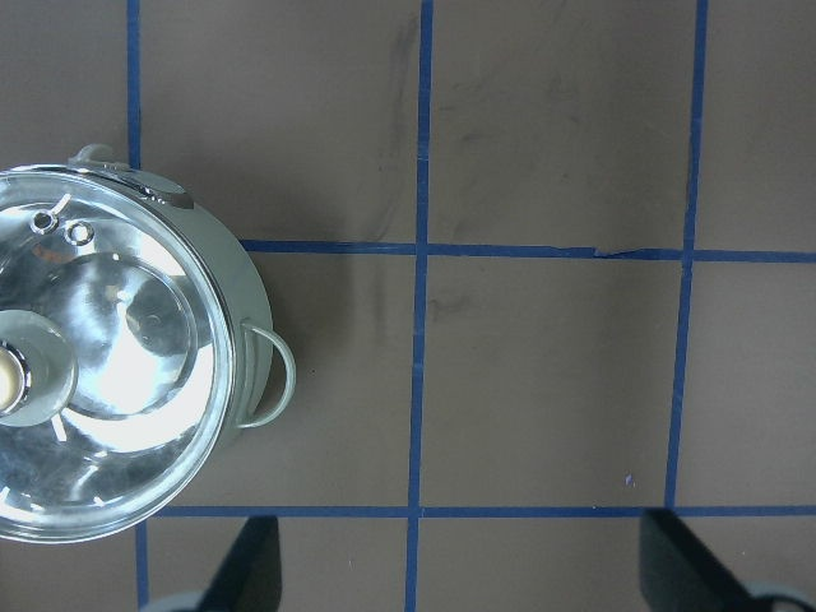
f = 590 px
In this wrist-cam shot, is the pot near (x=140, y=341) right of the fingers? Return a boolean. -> false
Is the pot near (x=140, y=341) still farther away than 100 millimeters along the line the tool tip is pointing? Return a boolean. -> true
